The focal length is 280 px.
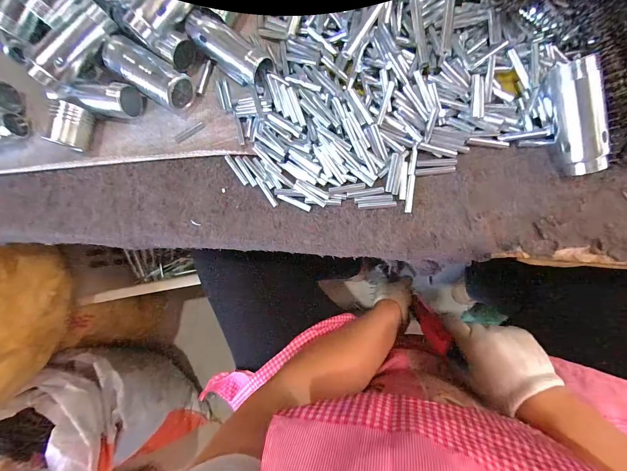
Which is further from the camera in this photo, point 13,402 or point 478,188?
point 13,402

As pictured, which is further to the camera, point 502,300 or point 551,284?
point 502,300

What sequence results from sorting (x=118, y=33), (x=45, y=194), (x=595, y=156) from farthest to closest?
(x=45, y=194) > (x=118, y=33) > (x=595, y=156)

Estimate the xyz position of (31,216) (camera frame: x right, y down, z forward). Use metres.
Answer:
(-0.263, -0.017, 0.265)

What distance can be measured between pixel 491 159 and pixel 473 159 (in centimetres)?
1.3

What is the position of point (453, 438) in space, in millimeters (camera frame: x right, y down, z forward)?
(91, 132, 183)

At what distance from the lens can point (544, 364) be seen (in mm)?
299

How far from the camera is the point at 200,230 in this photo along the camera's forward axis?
0.235m

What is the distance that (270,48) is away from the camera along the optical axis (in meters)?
0.227

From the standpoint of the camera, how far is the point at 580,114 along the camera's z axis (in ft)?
0.583

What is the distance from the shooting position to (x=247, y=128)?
0.738ft

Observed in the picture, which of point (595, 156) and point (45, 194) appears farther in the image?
point (45, 194)

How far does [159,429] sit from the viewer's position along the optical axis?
29.12 inches

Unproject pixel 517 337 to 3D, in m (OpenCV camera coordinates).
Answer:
(0.232, 0.116, 0.321)

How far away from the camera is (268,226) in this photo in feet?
0.742

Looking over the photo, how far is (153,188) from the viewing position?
24.3cm

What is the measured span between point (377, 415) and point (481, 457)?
6.4 cm

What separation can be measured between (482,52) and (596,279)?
625 mm

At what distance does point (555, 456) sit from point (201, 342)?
0.960 metres

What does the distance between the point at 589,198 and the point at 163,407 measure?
0.899 m

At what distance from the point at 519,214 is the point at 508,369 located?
0.633 feet

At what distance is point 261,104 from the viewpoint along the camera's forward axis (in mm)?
216

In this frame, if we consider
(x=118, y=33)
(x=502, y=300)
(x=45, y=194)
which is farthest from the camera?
(x=502, y=300)
